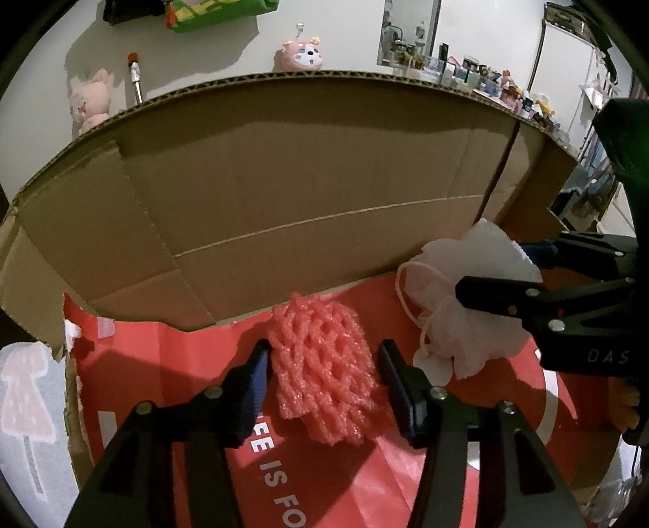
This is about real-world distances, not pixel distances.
Determine the distance from pixel (406, 388) to pixel (115, 320).
0.159 m
Is it more than 0.08 m from the camera to pixel (281, 454)?
yes
Estimate how far from the lens pixel (406, 388) is.
0.080 m
